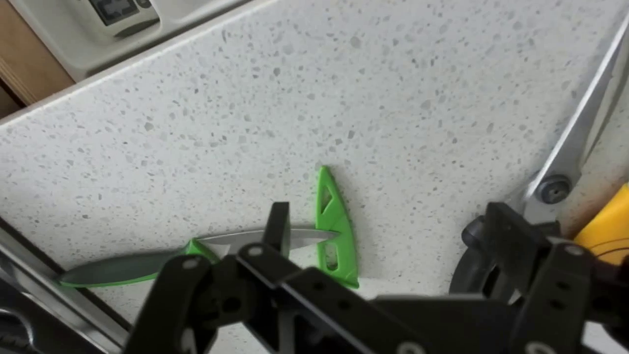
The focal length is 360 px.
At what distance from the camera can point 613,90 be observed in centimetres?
18.1

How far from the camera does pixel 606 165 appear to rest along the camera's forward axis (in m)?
0.212

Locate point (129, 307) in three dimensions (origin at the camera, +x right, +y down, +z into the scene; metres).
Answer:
(-0.153, 0.104, 0.293)

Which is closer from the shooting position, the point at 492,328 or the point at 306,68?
the point at 492,328

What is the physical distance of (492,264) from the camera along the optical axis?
0.760 feet

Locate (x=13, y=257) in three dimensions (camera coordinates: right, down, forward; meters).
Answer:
(-0.204, 0.053, 0.242)

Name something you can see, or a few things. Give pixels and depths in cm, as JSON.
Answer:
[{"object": "knife", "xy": [118, 270], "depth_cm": 25.5}, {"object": "speckled pale counter", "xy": [275, 113], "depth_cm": 19.5}, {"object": "green slotted sheath", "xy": [344, 238], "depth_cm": 24.0}]

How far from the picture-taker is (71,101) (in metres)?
0.192

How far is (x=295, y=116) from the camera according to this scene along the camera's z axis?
19.6 centimetres

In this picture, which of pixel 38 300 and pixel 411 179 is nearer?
pixel 411 179

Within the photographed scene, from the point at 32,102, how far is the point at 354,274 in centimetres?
26.8

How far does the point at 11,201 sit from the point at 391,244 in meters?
0.250

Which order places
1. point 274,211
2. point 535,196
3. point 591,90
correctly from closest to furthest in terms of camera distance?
point 274,211 → point 591,90 → point 535,196

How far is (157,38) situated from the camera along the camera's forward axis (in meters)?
0.283

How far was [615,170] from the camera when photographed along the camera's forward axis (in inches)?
8.42

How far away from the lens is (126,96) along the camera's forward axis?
19.0 centimetres

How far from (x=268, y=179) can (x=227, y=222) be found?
46 millimetres

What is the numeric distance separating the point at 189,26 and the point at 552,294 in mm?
288
